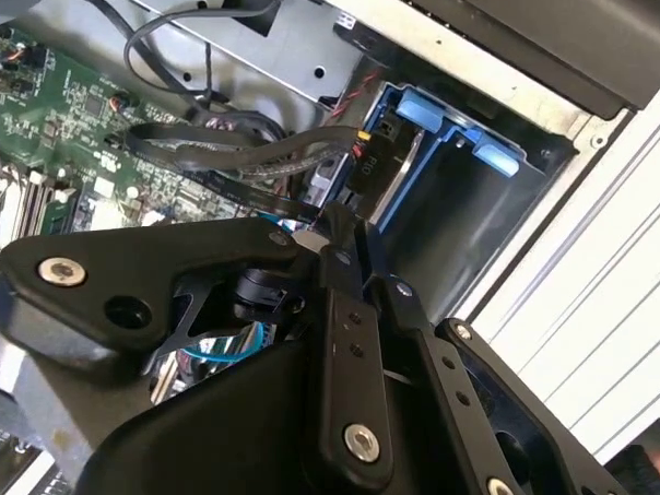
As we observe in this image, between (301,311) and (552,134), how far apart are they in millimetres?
103

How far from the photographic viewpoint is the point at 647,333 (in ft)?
1.15

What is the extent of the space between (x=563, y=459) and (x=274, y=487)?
2.32 inches

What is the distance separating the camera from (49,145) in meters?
0.31

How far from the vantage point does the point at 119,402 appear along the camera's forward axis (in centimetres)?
6.7

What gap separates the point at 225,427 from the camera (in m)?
0.07

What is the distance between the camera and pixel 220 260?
9.5 centimetres

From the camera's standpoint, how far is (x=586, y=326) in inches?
13.94

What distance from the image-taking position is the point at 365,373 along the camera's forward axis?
0.08m

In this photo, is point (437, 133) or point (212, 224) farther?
point (437, 133)

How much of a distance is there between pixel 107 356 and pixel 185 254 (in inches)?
1.16

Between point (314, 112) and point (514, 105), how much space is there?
0.18 m

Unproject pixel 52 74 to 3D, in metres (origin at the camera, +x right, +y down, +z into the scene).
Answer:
(-0.190, -0.119, 0.296)

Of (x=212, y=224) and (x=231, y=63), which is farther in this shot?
(x=231, y=63)

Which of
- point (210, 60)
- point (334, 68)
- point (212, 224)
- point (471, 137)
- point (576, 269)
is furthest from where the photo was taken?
point (576, 269)

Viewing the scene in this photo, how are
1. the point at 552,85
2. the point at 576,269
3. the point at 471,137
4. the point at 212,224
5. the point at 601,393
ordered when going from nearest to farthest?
the point at 212,224 < the point at 552,85 < the point at 471,137 < the point at 576,269 < the point at 601,393

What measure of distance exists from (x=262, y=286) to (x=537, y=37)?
0.358ft

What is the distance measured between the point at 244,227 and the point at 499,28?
96mm

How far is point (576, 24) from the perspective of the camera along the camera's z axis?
0.13 meters

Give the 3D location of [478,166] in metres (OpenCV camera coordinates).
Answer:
(0.082, -0.045, 0.238)

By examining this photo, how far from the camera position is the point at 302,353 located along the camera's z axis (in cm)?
8.8

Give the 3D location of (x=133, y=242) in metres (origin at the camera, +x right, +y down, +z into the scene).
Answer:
(-0.039, -0.001, 0.086)

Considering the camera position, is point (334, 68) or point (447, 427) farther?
point (334, 68)
